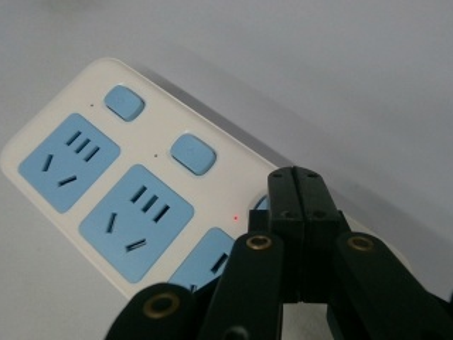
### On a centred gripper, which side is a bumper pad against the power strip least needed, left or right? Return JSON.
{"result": "right"}

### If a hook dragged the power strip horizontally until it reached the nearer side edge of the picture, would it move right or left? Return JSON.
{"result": "left"}

